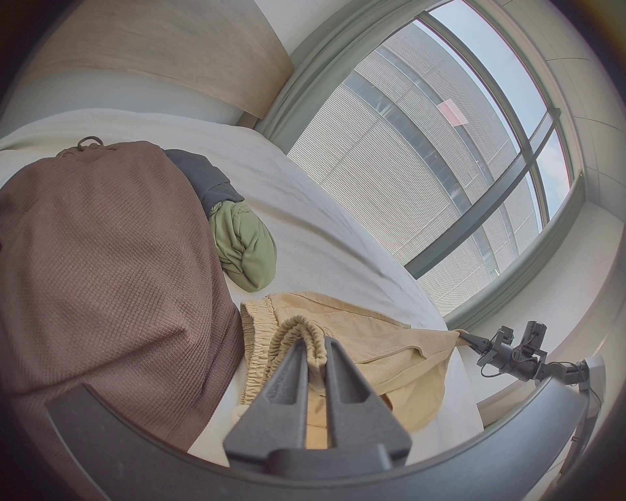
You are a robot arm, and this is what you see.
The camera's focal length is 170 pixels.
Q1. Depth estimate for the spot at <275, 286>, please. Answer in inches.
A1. 9.3

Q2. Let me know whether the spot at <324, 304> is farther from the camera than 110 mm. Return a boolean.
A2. True

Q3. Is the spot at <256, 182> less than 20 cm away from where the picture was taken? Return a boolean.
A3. False

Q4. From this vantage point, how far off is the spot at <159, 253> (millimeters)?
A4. 105

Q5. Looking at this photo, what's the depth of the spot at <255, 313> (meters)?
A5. 0.150

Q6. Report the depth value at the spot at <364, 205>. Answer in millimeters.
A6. 1198

